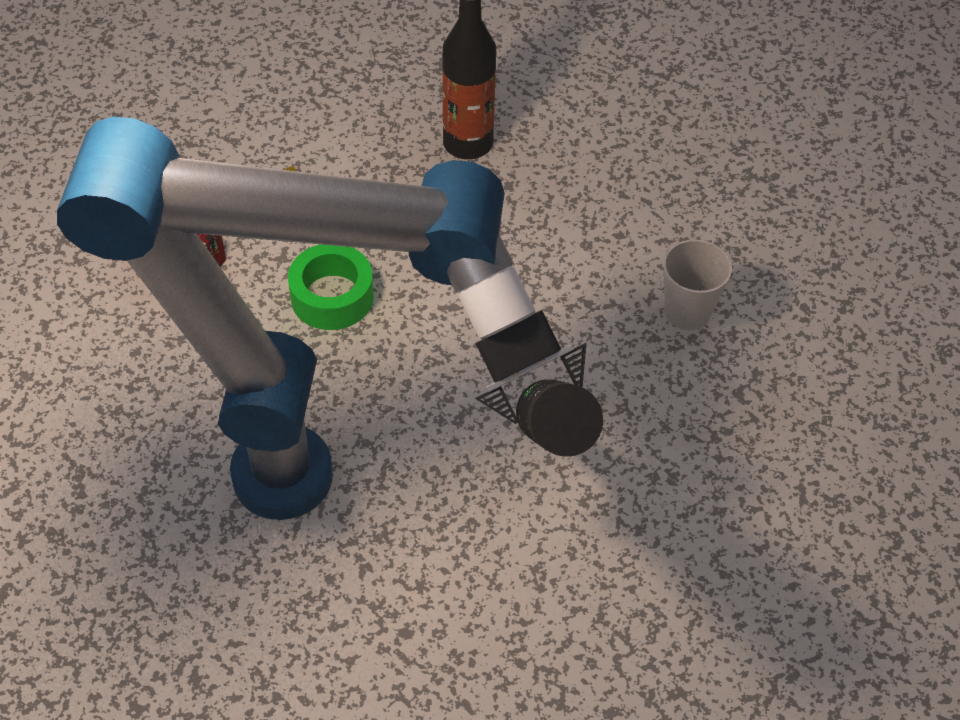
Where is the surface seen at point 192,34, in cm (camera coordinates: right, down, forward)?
(-45.8, -51.8, 239.0)

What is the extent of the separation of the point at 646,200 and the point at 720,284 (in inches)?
8.97

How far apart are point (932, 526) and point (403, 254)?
805mm

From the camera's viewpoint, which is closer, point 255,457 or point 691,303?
point 255,457

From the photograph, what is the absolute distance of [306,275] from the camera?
6.796 feet

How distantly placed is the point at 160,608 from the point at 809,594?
786 mm

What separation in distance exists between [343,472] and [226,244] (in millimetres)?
421

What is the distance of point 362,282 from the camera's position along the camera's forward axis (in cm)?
204.0

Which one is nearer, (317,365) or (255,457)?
(255,457)

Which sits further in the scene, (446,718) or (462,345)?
(462,345)

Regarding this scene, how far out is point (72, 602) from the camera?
180.7cm

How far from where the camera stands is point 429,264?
1687 millimetres

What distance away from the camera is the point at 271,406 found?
5.546 ft

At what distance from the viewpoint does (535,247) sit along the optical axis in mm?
2145

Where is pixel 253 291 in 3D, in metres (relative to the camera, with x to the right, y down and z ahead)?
(-0.315, -0.095, 2.089)

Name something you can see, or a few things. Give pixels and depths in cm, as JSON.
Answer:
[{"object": "bottle", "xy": [560, 417], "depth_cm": 156.3}, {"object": "cup", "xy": [694, 274], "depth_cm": 206.8}]

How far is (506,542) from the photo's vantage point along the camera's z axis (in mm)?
1865

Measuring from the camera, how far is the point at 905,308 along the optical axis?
82.36 inches
